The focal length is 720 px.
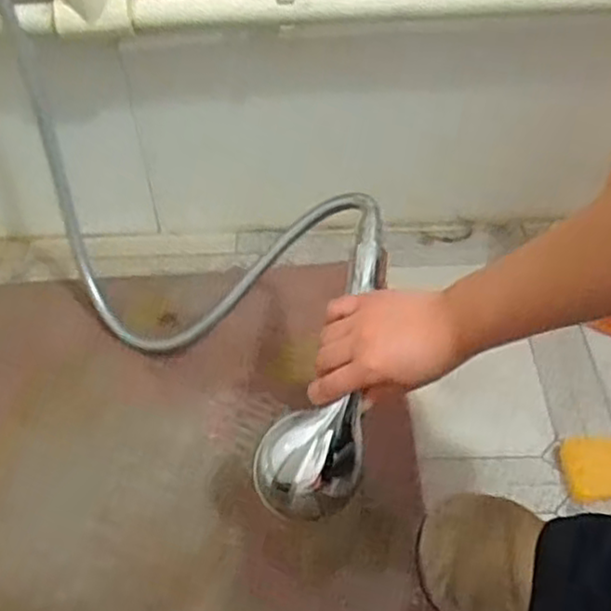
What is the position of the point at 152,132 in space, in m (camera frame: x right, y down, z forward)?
(-0.165, -0.184, 0.779)

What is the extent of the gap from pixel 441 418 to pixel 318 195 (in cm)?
31.9

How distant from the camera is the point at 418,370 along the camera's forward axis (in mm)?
487

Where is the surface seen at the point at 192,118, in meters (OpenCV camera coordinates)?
(-0.120, -0.197, 0.775)

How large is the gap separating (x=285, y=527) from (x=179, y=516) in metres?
0.09

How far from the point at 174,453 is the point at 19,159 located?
367 millimetres

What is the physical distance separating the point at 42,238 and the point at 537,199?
0.60 meters

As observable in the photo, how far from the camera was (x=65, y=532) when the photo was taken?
0.59 m

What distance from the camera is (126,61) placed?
69.8cm

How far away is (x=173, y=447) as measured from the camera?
0.65 metres

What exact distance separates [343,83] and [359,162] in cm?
11.7

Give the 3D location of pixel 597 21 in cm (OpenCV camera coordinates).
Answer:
(25.4, -24.6, 65.9)

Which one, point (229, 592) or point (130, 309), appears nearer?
point (229, 592)

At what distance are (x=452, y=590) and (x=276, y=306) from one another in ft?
1.28

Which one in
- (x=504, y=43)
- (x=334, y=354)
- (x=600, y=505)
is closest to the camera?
(x=334, y=354)

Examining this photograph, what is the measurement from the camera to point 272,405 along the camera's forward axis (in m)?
0.67

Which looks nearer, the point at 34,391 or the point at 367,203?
the point at 367,203

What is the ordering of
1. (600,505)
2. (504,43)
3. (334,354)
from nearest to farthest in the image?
(334,354) < (600,505) < (504,43)

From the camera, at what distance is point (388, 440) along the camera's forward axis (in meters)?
0.65

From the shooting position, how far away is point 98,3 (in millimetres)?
602

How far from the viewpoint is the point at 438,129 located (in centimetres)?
79.5

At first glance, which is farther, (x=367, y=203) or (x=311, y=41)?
(x=311, y=41)

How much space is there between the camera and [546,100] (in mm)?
759
